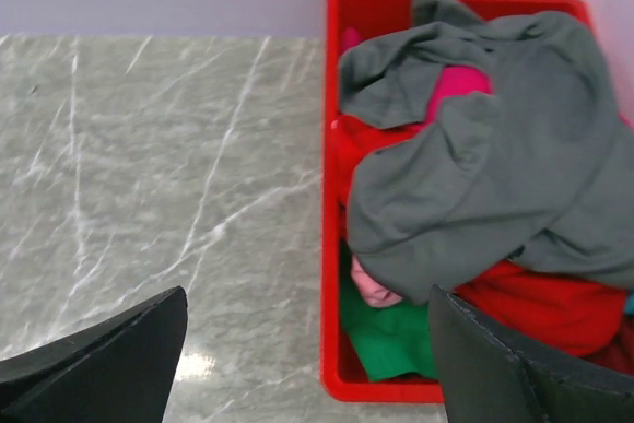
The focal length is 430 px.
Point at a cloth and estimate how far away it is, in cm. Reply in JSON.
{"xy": [528, 174], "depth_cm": 31.8}
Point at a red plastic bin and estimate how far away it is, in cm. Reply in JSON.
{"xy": [371, 10], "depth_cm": 47.5}
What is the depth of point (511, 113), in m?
0.329
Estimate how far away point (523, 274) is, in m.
0.344
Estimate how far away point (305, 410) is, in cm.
38.7
